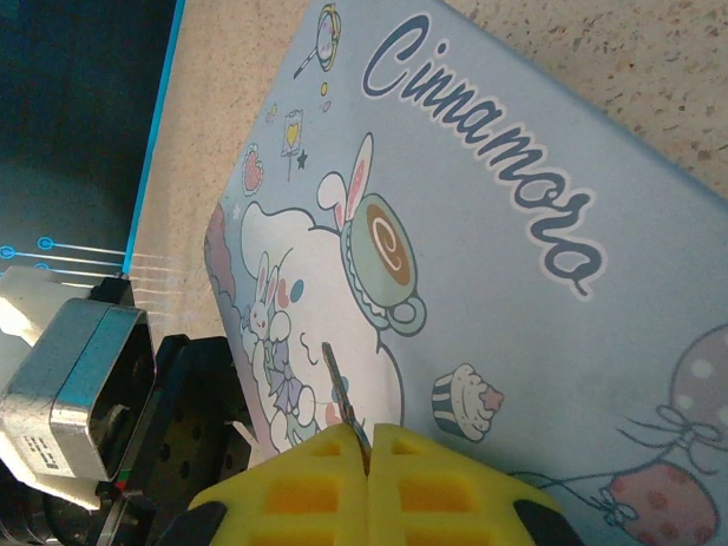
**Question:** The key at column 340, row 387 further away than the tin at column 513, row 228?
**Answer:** yes

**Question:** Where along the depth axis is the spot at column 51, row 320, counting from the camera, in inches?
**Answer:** around 5.6 inches

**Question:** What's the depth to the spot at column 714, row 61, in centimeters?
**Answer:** around 12.8 centimeters

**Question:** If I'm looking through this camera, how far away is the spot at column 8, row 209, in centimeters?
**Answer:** around 57.0 centimeters

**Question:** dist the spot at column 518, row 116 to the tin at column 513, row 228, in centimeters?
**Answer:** around 2.5 centimeters

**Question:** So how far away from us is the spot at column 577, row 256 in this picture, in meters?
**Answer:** around 0.090 meters

